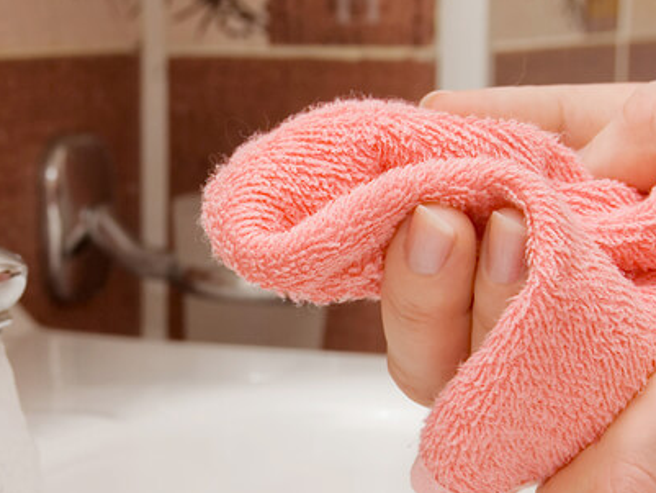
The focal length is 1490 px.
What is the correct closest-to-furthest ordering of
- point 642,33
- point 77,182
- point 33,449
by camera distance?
point 33,449 < point 77,182 < point 642,33

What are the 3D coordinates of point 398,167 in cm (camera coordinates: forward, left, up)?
(32, -1, 2)

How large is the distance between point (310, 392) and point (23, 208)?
0.72 ft

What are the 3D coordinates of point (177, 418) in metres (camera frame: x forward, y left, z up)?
(0.59, 0.06, -0.07)

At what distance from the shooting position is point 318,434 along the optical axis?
0.60 m

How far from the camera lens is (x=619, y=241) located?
13.1 inches

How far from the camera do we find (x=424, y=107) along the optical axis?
14.9 inches

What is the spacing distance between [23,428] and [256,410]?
7.0 inches

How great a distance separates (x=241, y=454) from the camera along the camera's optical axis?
597 mm

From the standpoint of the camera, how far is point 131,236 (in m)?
0.81

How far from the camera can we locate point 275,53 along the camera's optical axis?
0.82m

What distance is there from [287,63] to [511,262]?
0.52 metres

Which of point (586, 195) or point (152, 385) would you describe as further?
point (152, 385)

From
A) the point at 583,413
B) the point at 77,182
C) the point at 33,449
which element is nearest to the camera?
the point at 583,413

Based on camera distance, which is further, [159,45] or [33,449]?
[159,45]

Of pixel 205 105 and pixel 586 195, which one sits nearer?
pixel 586 195

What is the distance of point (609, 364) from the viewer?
12.5 inches

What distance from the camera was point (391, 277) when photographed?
325 mm

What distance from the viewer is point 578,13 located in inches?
36.0

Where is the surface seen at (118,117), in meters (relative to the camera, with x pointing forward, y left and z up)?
(0.84, 0.12, 0.07)

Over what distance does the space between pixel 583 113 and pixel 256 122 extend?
0.39 meters

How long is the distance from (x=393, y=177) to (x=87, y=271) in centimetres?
52

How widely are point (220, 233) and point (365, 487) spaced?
0.30 meters
